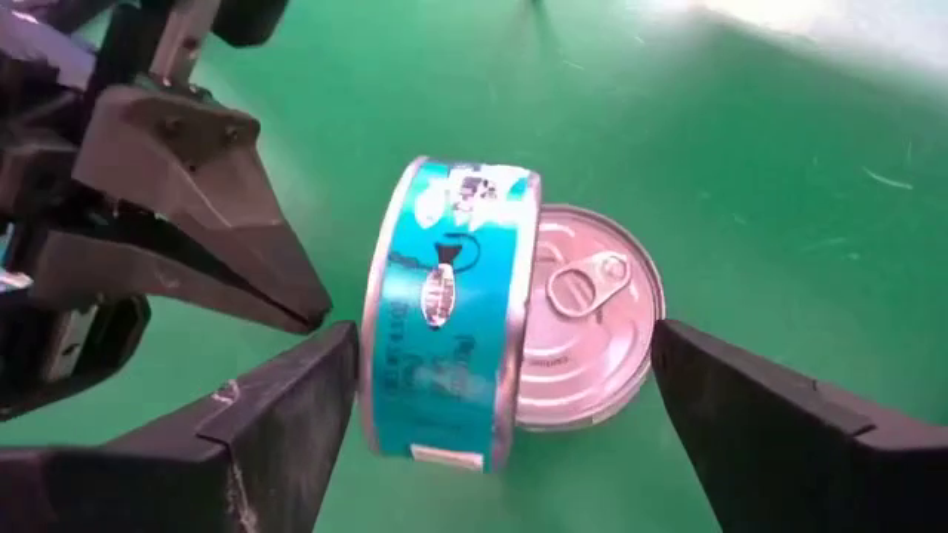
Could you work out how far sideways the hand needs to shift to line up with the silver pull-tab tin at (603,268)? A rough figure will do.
About 4cm to the right.

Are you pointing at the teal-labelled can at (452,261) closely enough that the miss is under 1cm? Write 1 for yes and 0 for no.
0

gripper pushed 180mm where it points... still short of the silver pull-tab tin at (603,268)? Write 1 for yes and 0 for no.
0

